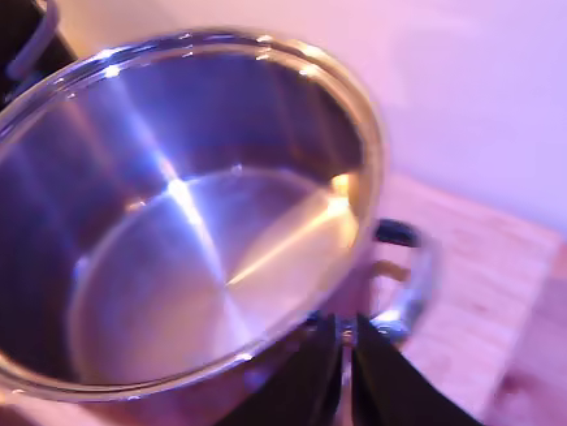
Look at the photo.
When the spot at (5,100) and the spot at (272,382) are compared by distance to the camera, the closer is the spot at (272,382).
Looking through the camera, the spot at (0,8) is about 55.6cm away.
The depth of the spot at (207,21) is 56.8cm.
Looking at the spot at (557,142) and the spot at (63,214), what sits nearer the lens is the spot at (63,214).
